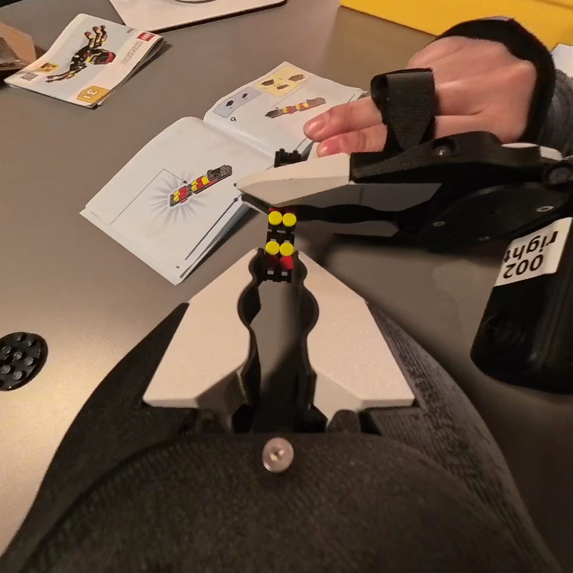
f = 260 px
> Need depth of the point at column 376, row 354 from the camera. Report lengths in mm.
77 millimeters
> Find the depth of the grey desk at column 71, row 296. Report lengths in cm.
16.4 centimeters
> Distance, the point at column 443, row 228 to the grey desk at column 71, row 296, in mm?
233 millimeters
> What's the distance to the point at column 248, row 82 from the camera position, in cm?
27.0 centimeters
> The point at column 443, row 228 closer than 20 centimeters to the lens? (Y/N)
Y
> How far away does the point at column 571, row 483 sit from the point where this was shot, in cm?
13.6 centimeters
